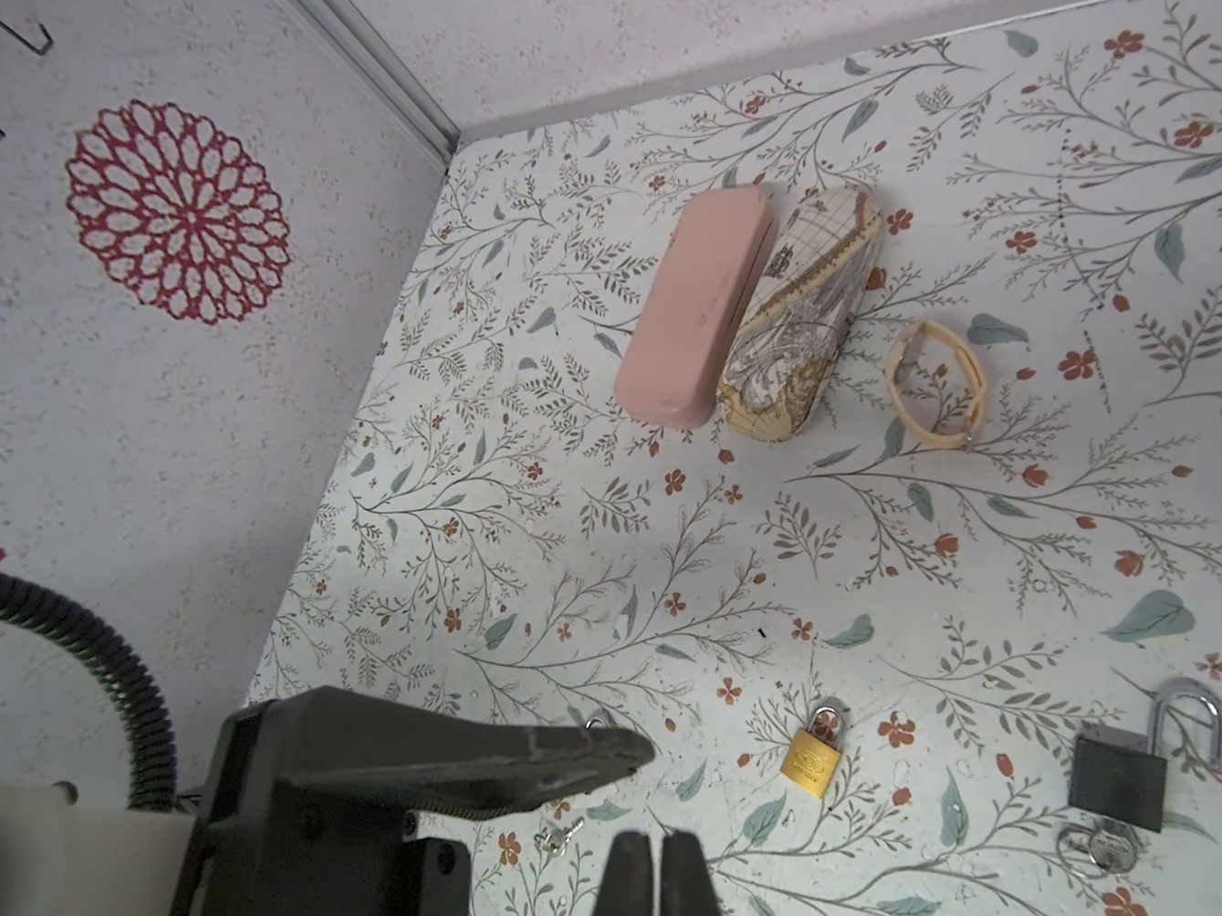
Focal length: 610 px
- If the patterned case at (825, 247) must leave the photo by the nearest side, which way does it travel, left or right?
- Right.
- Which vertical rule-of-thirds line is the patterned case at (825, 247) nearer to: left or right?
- Right.
